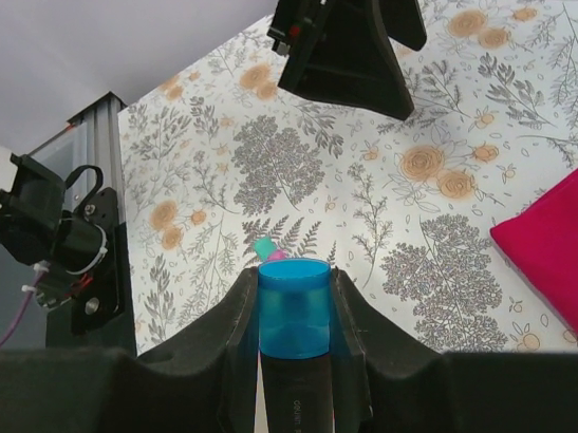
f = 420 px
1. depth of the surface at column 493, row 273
Measured from the camera, the surface at column 493, row 273 is 0.308 m away.
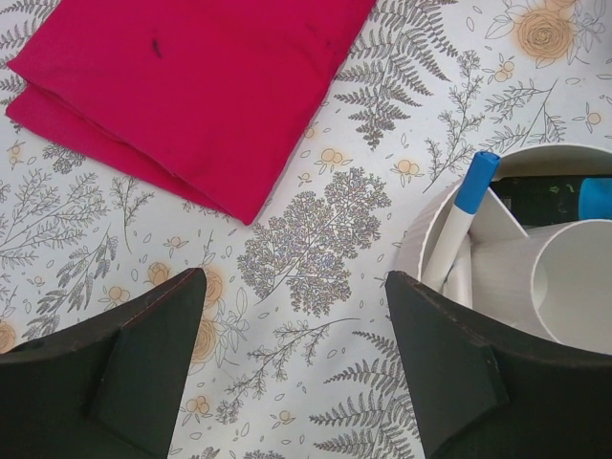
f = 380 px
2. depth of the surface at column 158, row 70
Measured from the camera, the surface at column 158, row 70 is 0.288 m away.
